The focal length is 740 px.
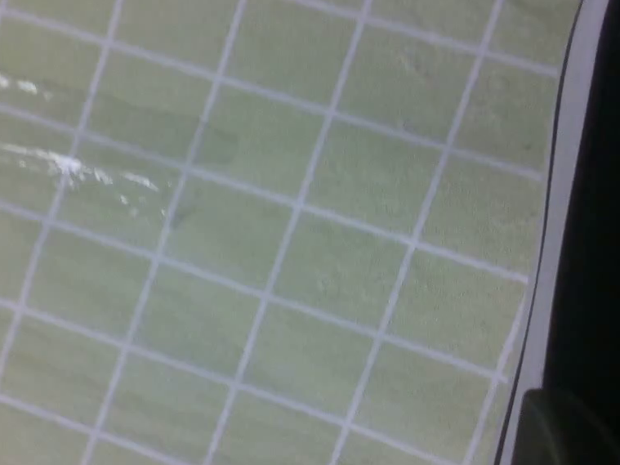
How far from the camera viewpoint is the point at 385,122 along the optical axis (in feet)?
0.969

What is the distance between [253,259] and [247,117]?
58 mm

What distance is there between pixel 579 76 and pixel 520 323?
9.7 cm

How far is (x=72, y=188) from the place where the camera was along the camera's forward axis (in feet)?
1.008

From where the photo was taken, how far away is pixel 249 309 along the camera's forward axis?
299 mm

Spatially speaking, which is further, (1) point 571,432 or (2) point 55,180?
(2) point 55,180

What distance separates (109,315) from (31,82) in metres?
0.103

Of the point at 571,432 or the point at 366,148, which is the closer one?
the point at 571,432

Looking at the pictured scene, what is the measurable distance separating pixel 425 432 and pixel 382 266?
2.69 inches

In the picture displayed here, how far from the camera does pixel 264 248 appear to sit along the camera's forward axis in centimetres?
29.9

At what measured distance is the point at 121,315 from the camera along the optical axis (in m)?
0.304

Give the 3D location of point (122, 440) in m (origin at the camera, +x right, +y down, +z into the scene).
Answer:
(-0.078, 0.087, 0.303)

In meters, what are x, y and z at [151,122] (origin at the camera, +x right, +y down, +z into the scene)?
(-0.065, -0.045, 0.305)

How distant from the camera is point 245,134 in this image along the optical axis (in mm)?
301

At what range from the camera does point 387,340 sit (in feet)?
0.965

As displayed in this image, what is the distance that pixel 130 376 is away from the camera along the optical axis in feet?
0.995

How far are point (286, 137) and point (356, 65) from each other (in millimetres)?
40

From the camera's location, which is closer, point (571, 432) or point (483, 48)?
point (571, 432)

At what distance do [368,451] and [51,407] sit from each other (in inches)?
5.28

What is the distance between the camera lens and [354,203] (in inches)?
11.66

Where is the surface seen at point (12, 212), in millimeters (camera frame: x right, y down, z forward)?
(-126, -9, 309)
